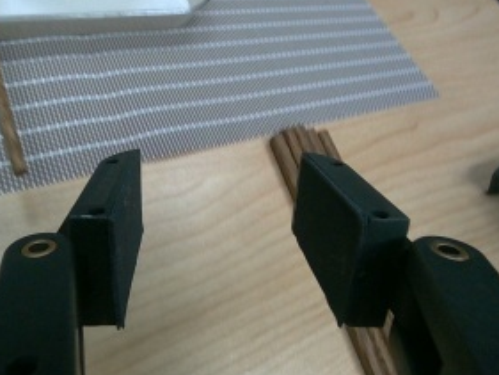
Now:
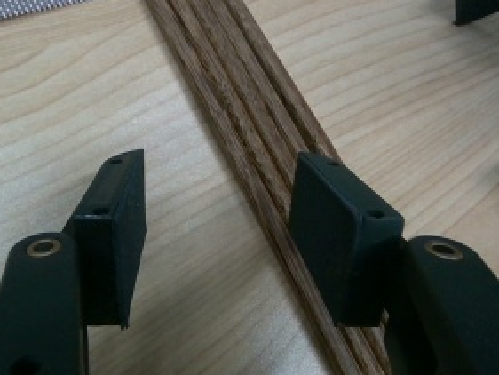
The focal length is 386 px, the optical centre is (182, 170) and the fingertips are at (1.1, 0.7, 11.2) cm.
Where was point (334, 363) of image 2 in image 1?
out of view
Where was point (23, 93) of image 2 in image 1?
[191, 217]
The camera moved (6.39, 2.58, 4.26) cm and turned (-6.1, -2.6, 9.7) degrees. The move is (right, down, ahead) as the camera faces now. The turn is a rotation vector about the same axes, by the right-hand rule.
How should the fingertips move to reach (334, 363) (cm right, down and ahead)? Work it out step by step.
In image 1: out of view, so can't triangulate
Depth by eye ≈ 10.3 cm
Right of the camera = (x - centre x) * depth / focal length = (334 - 182) * 10.3 / 386 = 4.1 cm
Down from the camera = (y - centre y) * depth / focal length = (363 - 170) * 10.3 / 386 = 5.2 cm
From the fingertips = (right, down, depth) - fingertips = (4.1, 5.2, 10.3) - (1.1, 0.7, 11.2) = (3.0, 4.5, -0.9) cm
Between the fingers? no
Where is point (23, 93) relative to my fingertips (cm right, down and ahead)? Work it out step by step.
In image 1: (191, 217)
Lens distortion: small
With the camera's turn undone = (191, 217) rotated by (6.1, 2.6, -9.7) degrees = (213, 172)
Disparity in x = 213 - 23 = 190 px
Pixels from centre = 213 - 182 = 31 px
Depth = (focal length * move right - pixels from centre * move ahead) / disparity = (386 * 6.39 - 31 * 4.26) / 190 = (2466.54 - 132.06) / 190 = 2334.48 / 190 = 12.3 cm
Right of the camera = (x - centre x) * depth / focal length = (23 - 182) * 12.3 / 386 = -5.1 cm
Down from the camera = (y - centre y) * depth / focal length = (93 - 170) * 12.3 / 386 = -2.5 cm
From the fingertips = (right, down, depth) - fingertips = (-5.1, -2.5, 12.3) - (1.1, 0.7, 11.2) = (-6.2, -3.2, 1.1) cm
Between the fingers? no
